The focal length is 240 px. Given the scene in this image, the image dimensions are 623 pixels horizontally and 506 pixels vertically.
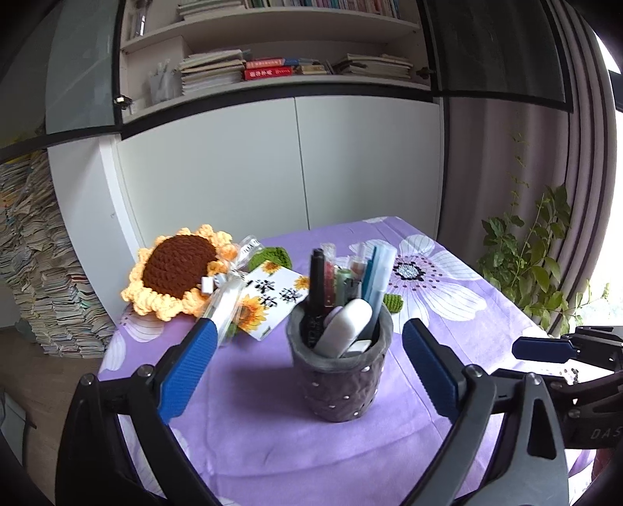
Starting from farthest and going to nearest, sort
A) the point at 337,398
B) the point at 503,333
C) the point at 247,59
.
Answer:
the point at 247,59 > the point at 503,333 > the point at 337,398

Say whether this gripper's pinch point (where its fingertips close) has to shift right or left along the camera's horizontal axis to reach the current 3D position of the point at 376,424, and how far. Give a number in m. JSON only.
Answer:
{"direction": "right", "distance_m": 0.055}

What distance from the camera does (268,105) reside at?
528 mm

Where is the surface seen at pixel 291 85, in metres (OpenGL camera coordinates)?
(-0.059, 0.463, -0.533)

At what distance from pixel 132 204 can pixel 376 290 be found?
700 millimetres

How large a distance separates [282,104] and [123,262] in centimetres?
63.5

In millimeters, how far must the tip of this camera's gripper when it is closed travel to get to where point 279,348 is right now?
141

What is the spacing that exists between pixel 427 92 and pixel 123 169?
0.998 meters

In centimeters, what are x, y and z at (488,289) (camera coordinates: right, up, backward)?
(26.1, -5.1, -28.3)

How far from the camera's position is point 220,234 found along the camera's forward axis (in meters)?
0.384

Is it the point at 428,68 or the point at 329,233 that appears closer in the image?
the point at 329,233

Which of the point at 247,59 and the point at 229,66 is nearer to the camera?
the point at 229,66

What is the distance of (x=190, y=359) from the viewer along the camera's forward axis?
0.080 metres

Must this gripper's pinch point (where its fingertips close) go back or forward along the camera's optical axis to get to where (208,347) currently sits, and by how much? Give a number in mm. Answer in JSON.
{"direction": "back", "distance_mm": 33}

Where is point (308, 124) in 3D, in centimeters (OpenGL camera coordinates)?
(-1.1, 35.4, -58.0)

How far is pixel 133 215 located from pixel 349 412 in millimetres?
715

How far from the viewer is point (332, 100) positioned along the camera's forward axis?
56.1 cm

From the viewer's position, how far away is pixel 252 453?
5.59 inches

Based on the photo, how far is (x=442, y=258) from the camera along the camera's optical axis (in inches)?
14.35

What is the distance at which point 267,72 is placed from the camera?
497mm

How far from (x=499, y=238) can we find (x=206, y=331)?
0.602 meters

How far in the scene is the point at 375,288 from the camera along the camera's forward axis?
142 millimetres

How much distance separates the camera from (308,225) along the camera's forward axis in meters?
0.726

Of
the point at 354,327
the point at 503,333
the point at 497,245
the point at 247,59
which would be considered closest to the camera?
the point at 354,327

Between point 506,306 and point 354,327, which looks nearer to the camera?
point 354,327

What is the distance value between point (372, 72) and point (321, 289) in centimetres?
85.6

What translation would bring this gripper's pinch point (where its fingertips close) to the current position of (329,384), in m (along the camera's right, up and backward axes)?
(0.011, -0.046, -0.002)
